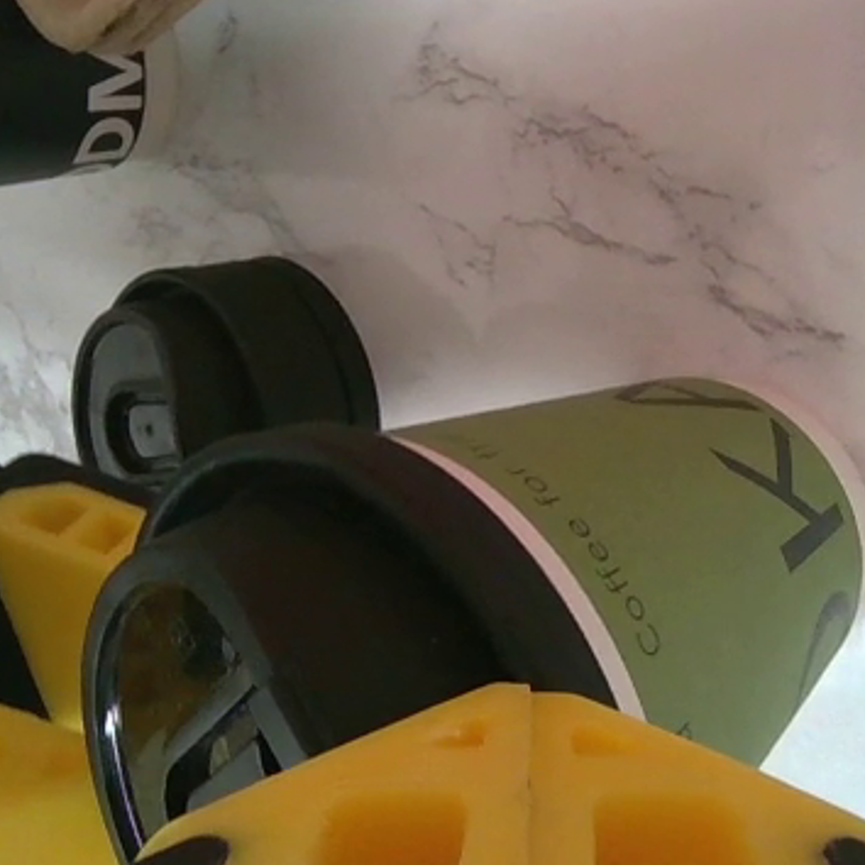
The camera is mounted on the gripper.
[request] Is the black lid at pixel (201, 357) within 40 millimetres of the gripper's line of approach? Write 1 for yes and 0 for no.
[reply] 0
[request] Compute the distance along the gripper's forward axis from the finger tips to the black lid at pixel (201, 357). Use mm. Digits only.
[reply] 155
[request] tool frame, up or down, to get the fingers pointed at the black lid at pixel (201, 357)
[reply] down
